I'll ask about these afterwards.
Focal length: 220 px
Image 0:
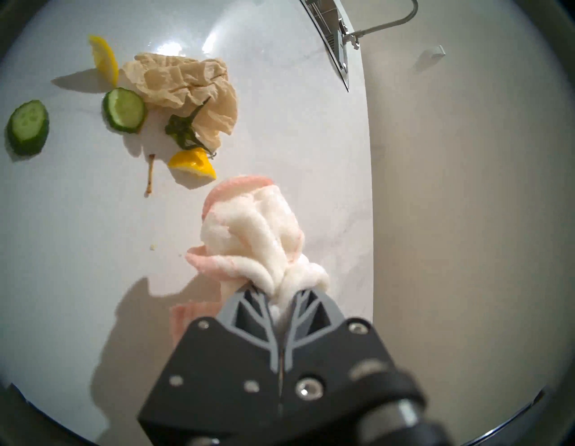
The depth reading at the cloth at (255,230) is 9.9 centimeters.
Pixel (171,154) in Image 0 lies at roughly 15.5 centimeters from the camera.
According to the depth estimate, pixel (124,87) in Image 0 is 12.5 centimeters from the camera.
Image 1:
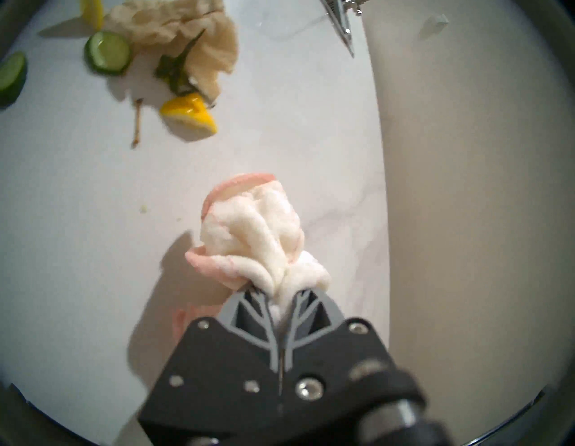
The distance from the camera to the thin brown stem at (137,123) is 11.2 centimeters.
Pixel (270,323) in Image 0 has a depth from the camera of 7.8 centimeters.
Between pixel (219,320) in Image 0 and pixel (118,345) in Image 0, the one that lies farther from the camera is pixel (118,345) in Image 0.
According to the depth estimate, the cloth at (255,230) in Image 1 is 9.9 centimeters from the camera.
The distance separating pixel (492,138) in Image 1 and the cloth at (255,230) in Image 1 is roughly 98.6 centimeters.
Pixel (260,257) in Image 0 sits 9.8 centimeters from the camera.
